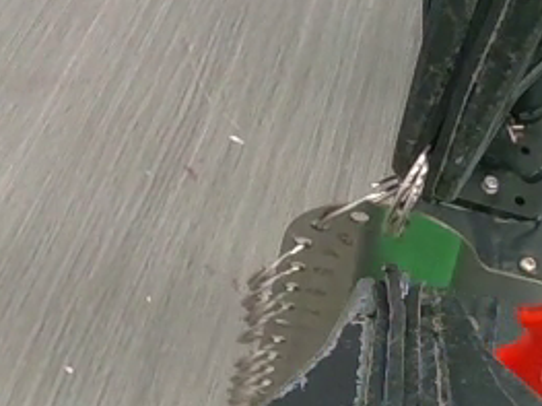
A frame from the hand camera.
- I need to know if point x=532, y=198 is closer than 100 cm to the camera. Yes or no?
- Yes
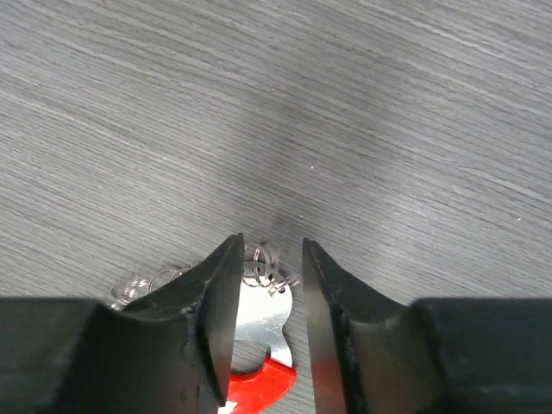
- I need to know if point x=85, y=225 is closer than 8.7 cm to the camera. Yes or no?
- No
